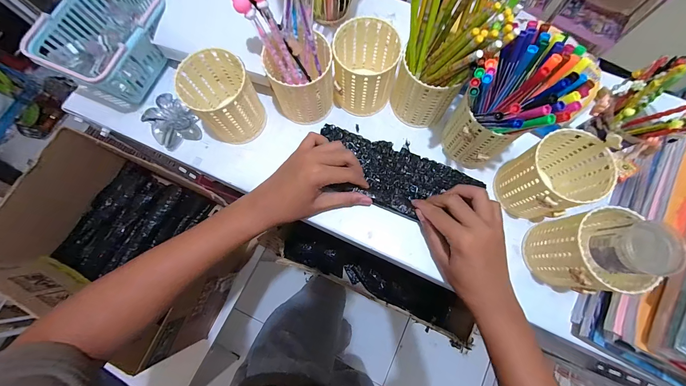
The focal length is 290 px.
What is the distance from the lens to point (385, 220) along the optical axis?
0.793 metres

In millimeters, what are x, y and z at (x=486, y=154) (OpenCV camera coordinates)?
(185, -50, 375)

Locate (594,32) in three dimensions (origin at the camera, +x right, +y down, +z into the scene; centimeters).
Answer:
(118.4, -75.7, 137.6)

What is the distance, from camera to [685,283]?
293mm

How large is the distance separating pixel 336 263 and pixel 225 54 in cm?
57.4

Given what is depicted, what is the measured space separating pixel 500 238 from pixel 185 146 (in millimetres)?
444

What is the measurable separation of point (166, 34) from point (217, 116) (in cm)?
18.1

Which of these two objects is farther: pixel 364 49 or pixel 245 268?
pixel 245 268

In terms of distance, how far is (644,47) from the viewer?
128.7 cm

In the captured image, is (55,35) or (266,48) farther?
(55,35)

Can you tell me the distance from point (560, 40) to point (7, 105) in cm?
226.1

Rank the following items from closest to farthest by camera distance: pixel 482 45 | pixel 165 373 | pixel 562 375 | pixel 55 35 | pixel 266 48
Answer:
pixel 482 45 < pixel 266 48 < pixel 55 35 < pixel 165 373 < pixel 562 375

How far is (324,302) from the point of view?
0.738 metres

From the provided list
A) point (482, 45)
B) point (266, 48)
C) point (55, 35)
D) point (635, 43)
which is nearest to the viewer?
point (482, 45)

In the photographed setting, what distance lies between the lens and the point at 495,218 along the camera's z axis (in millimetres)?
346

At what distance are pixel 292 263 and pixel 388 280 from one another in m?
0.294

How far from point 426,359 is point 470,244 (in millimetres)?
1249

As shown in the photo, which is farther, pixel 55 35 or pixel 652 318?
pixel 55 35

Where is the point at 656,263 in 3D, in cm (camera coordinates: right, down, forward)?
(31.8, 7.1, 29.7)

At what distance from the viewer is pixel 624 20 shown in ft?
4.297

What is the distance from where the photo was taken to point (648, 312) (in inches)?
12.07

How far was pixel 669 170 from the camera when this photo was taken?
35.5 cm

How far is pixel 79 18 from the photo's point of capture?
41.5 centimetres
